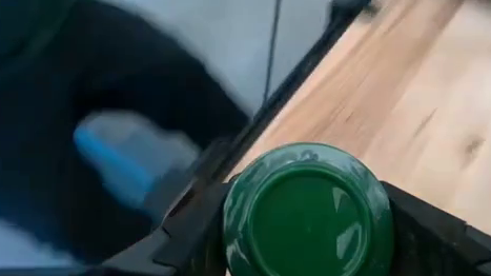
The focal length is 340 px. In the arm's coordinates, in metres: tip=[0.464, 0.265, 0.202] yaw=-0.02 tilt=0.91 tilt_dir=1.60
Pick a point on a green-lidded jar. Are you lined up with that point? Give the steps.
Green-lidded jar: pixel (308, 227)
Going straight down, the gripper lands at: (302, 202)
Offset right in the picture ≈ 0.000 m
Offset up in the picture ≈ -0.016 m
Picture right, in the arm's axes = (cos(yaw), sin(yaw)) = (cos(-0.02), sin(-0.02)) = (1.000, -0.020)
Picture up, in the arm's axes = (-sin(yaw), cos(yaw)) = (0.020, 1.000)
Move = offset right × picture right + offset up × picture up = 0.000 × (1.000, -0.020) + (-0.016) × (0.020, 1.000) = (0.000, -0.016) m
Goal = tip + move = (0.464, 0.265) + (0.000, -0.016) = (0.464, 0.249) m
Length of the move = √(0.000² + (-0.016)²) = 0.016 m
Lined up (within 0.02 m)? 0.016 < 0.02, so yes
